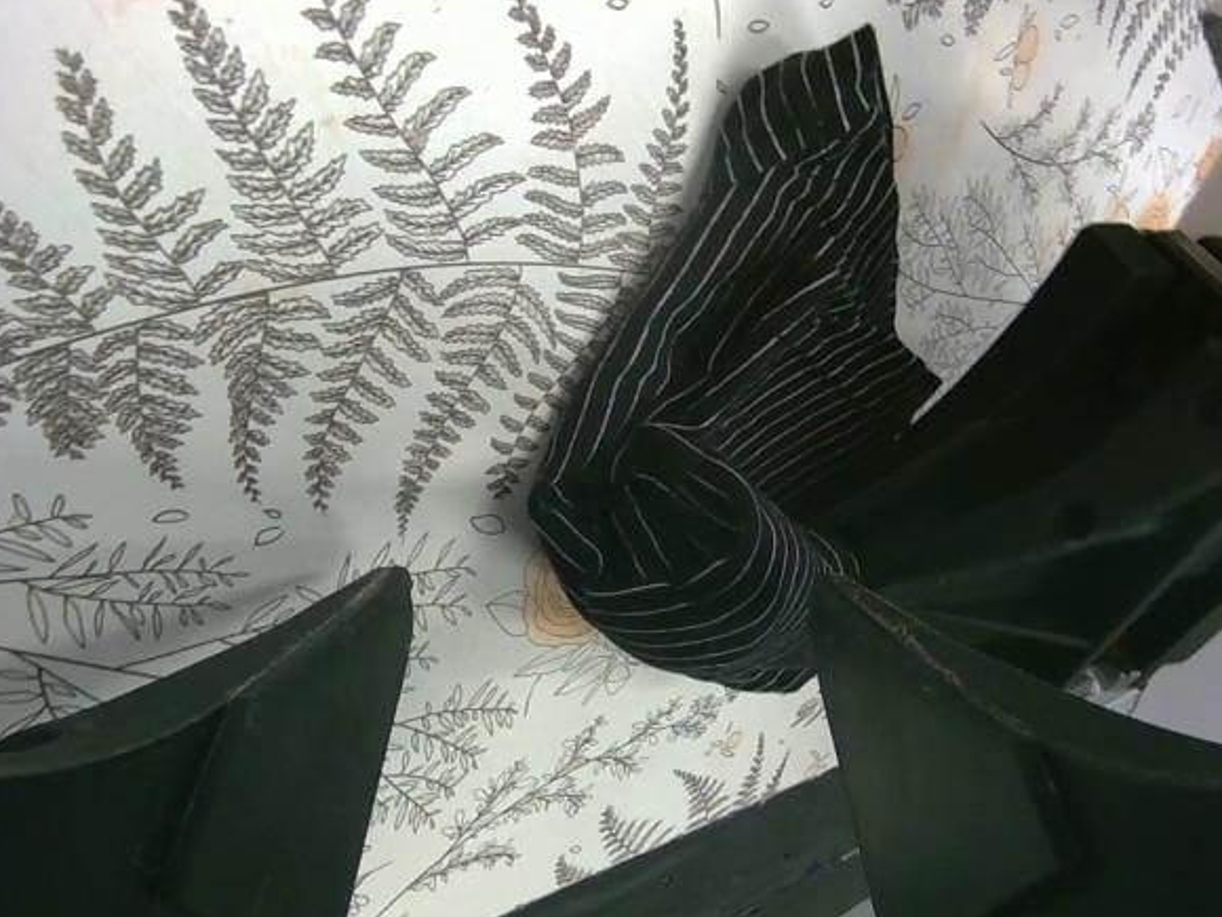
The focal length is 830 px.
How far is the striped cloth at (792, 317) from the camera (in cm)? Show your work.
True span ≈ 13.3 cm
Opposite edges: (634, 656), (888, 114)
Span in pixels = √((888 - 634)² + (656 - 114)²) = 599 px
Distance from the camera = focal length · true span / span in pixels = 830 · 13.3 / 599 = 18.4 cm
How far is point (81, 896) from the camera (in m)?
0.060
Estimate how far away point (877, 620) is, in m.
0.116
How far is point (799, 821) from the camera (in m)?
0.355
